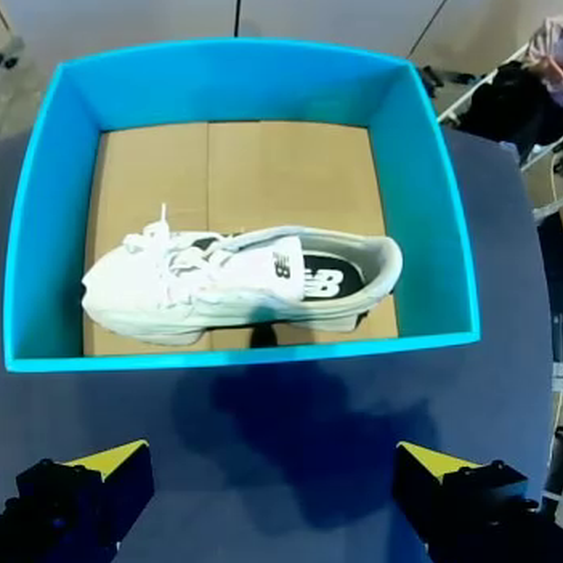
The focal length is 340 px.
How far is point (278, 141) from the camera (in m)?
0.374
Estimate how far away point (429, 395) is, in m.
0.377
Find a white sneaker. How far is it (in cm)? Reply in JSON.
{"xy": [164, 287], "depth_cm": 26.0}
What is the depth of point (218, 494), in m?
0.336
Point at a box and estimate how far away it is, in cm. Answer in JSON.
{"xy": [231, 79], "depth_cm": 29.2}
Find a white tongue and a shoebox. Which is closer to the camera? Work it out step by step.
White tongue: at (271, 268), depth ~ 25.6 cm
Shoebox: at (190, 87), depth ~ 29.6 cm
Comparison: 25.6 < 29.6
Closer: white tongue
